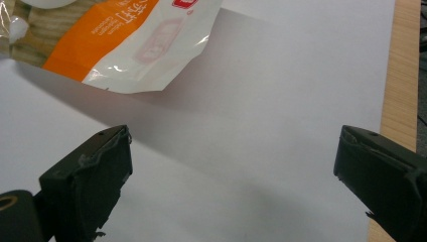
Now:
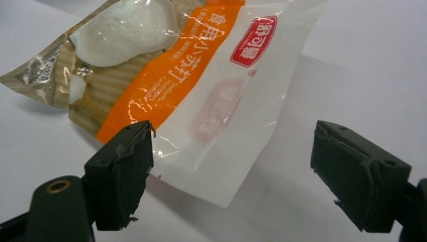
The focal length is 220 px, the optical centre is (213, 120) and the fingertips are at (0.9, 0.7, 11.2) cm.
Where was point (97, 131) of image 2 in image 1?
[43, 62]
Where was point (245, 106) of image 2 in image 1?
[183, 35]
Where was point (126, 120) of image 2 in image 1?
[74, 51]
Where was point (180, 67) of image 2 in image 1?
[127, 12]
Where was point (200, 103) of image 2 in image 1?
[146, 37]
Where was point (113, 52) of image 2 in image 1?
out of view
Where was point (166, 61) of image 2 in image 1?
[113, 5]
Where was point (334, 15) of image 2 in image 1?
out of view
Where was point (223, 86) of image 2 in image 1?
[165, 24]
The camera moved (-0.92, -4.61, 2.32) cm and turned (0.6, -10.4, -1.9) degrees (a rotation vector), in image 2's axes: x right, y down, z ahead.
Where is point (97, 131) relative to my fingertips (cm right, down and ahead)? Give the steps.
Same point in image 1: (43, 62)
Lens distortion: small
Corrected for the turn = (43, 62) rotated by (-0.6, 10.4, 1.9) degrees = (101, 66)
Shift in y = 66 - 131 = -65 px
Pixels from centre = 66 - 120 = -54 px
Depth = (focal length × move down - pixels from centre × move ahead) / shift = (220 × (-4.61) - (-54) × 2.32) / (-65) = (-1014.2 - (-125.28)) / (-65) = -888.92 / (-65) = 13.7 cm
Right of the camera = (x - centre x) × depth / focal length = (97 - 213) × 13.7 / 220 = -7.2 cm
Down from the camera = (y - centre y) × depth / focal length = (131 - 120) × 13.7 / 220 = 0.7 cm
Offset = (right, down, depth) - fingertips = (-7.2, 0.7, 13.7) - (0.9, 0.7, 11.2) = (-8.1, 0.0, 2.5) cm
Between the fingers? no
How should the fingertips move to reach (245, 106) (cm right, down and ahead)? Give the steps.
Same point in image 1: (183, 35)
Lens distortion: small
Corrected for the turn = (183, 35) rotated by (-0.6, 10.4, 1.9) degrees = (226, 38)
Shift in y = 38 - 106 = -68 px
Pixels from centre = 38 - 120 = -82 px
Depth = (focal length × move down - pixels from centre × move ahead) / shift = (220 × (-4.61) - (-82) × 2.32) / (-68) = (-1014.2 - (-190.24)) / (-68) = -823.96 / (-68) = 12.1 cm
Right of the camera = (x - centre x) × depth / focal length = (245 - 213) × 12.1 / 220 = 1.8 cm
Down from the camera = (y - centre y) × depth / focal length = (106 - 120) × 12.1 / 220 = -0.8 cm
Offset = (right, down, depth) - fingertips = (1.8, -0.8, 12.1) - (0.9, 0.7, 11.2) = (0.9, -1.5, 0.9) cm
Between the fingers? maybe
